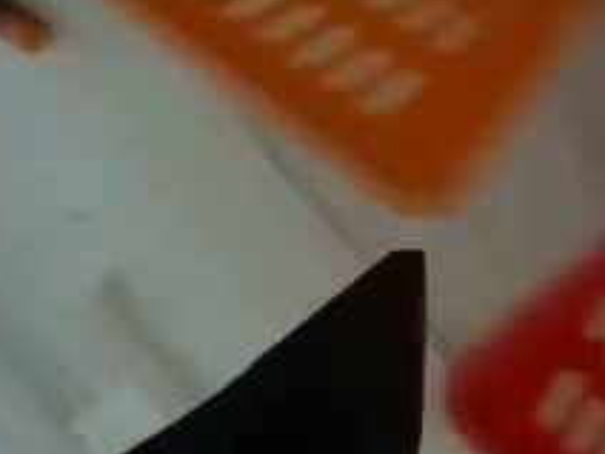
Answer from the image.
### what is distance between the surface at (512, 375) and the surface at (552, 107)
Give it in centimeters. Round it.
6 cm

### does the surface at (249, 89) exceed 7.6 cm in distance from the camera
yep

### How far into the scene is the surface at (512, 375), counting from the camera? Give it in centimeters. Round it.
17 cm

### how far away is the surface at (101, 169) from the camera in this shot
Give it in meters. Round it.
0.26 m

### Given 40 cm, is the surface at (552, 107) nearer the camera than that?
yep

